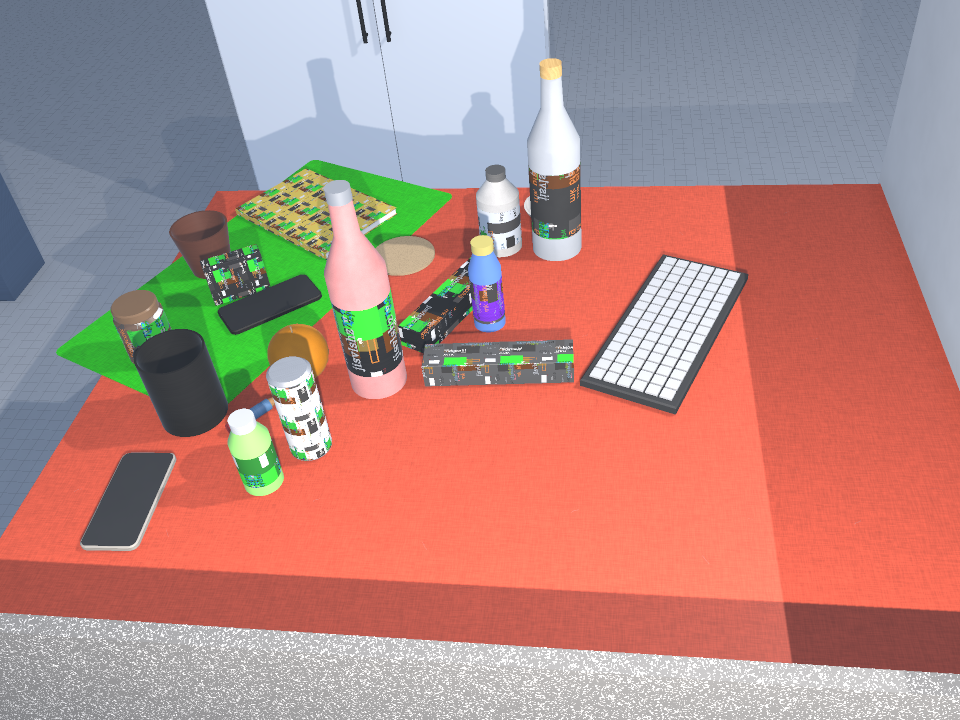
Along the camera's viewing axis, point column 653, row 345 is 4 ft out.
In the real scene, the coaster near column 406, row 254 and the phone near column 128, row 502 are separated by 2 ft, point to point.
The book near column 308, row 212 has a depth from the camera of 5 ft.
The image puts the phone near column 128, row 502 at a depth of 4 ft.
